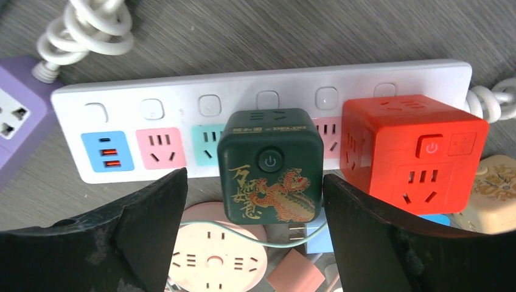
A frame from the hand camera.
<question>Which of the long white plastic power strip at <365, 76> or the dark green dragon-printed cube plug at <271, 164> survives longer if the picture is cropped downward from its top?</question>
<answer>The dark green dragon-printed cube plug</answer>
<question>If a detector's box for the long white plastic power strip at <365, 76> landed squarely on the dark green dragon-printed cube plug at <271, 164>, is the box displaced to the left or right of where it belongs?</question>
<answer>Left</answer>
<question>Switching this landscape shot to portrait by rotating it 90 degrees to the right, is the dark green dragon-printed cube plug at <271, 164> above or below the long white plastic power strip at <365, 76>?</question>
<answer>Above</answer>
